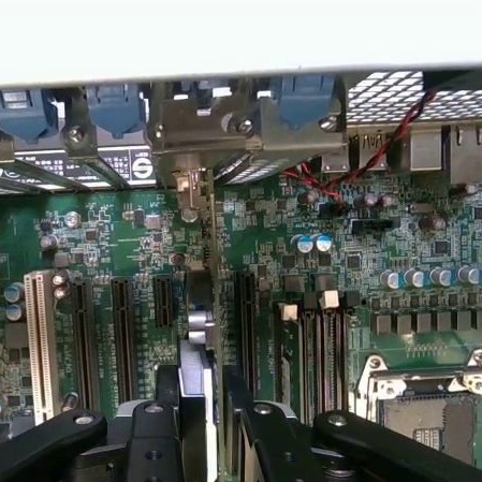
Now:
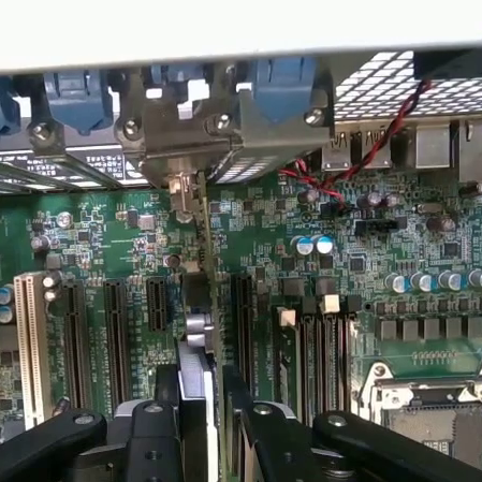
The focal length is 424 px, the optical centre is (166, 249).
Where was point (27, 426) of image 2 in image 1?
[37, 421]
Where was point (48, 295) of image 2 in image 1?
[58, 293]
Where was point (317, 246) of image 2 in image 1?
[316, 244]
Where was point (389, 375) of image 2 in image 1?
[383, 367]
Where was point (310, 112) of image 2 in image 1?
[326, 118]
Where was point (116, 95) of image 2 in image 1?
[146, 100]
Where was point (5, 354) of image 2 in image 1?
[13, 351]
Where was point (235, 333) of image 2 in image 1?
[238, 328]
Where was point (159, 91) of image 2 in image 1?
[185, 97]
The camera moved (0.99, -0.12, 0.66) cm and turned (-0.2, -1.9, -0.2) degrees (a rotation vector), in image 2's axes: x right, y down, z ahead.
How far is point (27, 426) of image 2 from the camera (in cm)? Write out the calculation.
In image 1: (37, 421)
Lens distortion: small
Corrected for the turn = (37, 421) rotated by (0.2, 1.9, 0.2) degrees = (52, 417)
Disparity in x = 52 - 27 = 25 px
Pixels from centre = 52 - 166 = -114 px
Depth = (focal length * move right - pixels from centre * move ahead) / disparity = (424 * 0.99 - (-114) * 0.66) / 25 = (419.76 - (-75.24)) / 25 = 495 / 25 = 19.8 cm
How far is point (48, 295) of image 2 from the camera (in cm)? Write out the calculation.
In image 1: (58, 293)
Lens distortion: small
Corrected for the turn = (58, 293) rotated by (0.2, 1.9, 0.2) degrees = (73, 291)
Disparity in x = 73 - 48 = 25 px
Pixels from centre = 73 - 166 = -93 px
Depth = (focal length * move right - pixels from centre * move ahead) / disparity = (424 * 0.99 - (-93) * 0.66) / 25 = (419.76 - (-61.38)) / 25 = 481.14 / 25 = 19.2 cm
